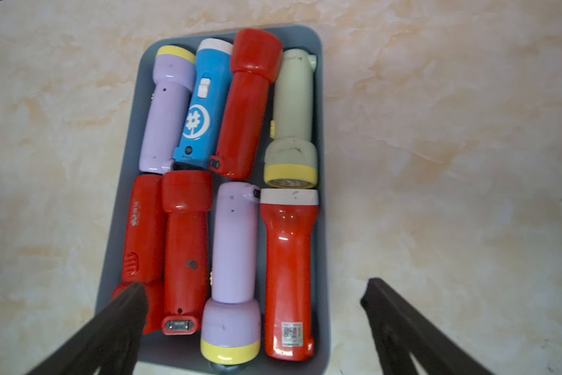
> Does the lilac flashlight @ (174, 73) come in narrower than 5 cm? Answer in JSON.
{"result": true}
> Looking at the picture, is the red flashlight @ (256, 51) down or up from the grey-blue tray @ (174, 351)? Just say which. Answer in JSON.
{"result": "up"}
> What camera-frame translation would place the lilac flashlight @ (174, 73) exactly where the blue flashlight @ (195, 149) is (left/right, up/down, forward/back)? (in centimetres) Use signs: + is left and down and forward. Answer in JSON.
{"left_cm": -2.4, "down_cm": 6.9, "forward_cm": -1.2}
